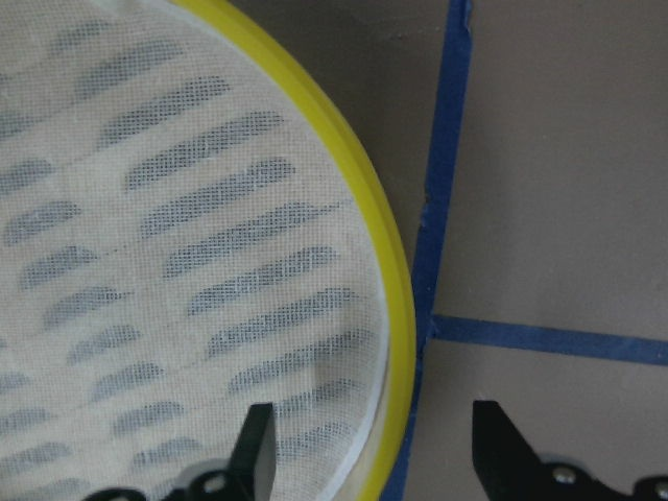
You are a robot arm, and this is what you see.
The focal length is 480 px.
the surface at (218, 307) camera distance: 17 centimetres
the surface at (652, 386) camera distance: 19 centimetres
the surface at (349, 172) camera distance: 14 centimetres
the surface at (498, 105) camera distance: 17 centimetres
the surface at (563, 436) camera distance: 19 centimetres
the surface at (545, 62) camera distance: 17 centimetres
